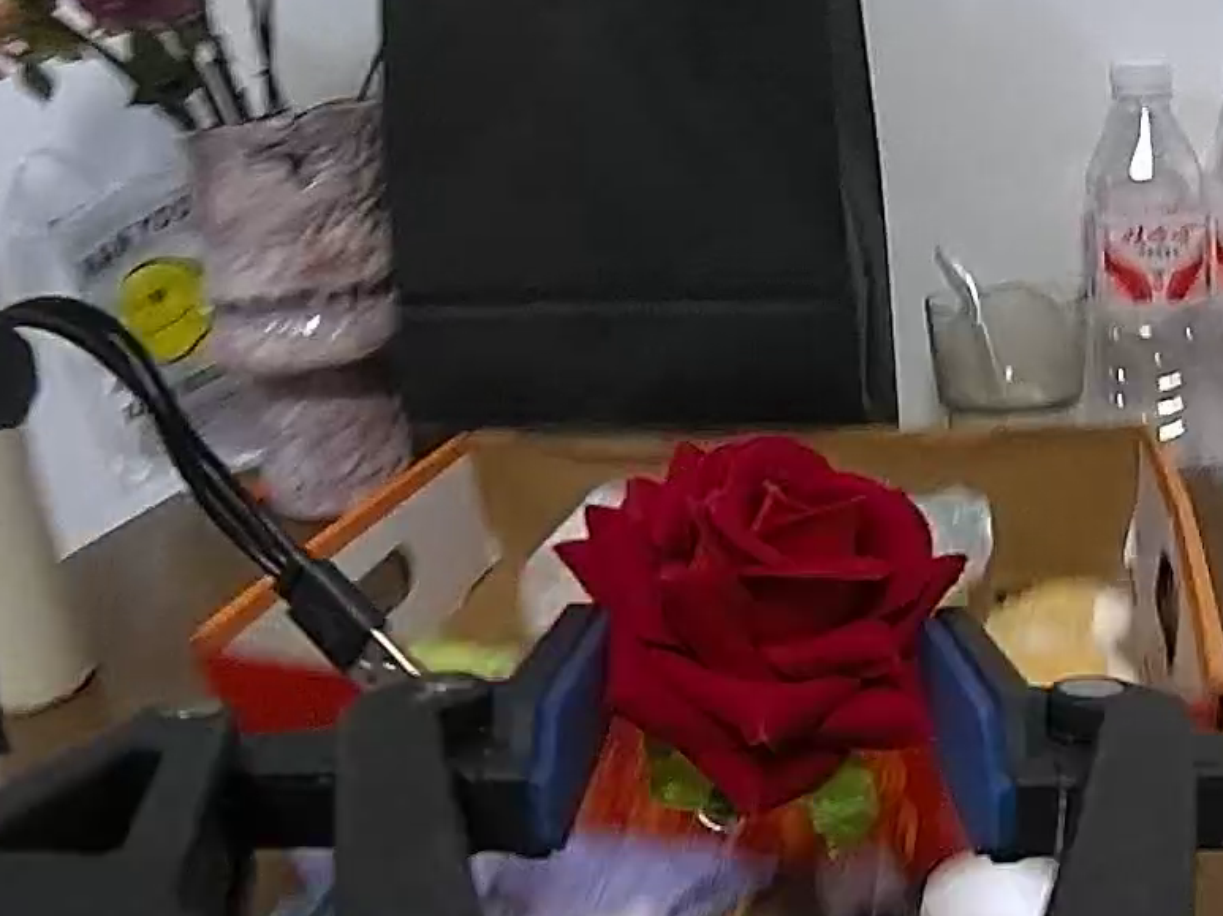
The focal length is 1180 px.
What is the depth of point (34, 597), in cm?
44.3
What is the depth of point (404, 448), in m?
0.684
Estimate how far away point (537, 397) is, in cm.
60.3
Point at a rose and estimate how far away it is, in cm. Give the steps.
Location: (766, 587)
Opposite edges: (703, 448), (843, 759)
Size in pixels = sqrt((843 - 703)^2 + (759 - 448)^2) = 341 px
Real size ≈ 4.1 cm
Depth = focal length * real size / size in pixels = 1180 * 4.1 / 341 = 14.2 cm
